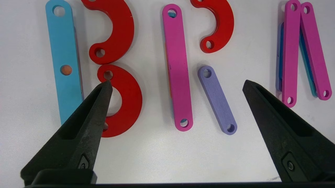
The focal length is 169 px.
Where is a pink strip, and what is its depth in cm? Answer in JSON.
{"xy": [178, 67], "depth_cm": 17.7}
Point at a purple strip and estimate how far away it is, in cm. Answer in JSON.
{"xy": [217, 101], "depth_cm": 19.1}
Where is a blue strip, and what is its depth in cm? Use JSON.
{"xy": [64, 63], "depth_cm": 14.8}
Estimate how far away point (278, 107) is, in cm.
9.2
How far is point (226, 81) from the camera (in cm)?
20.0
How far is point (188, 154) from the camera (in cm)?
19.5
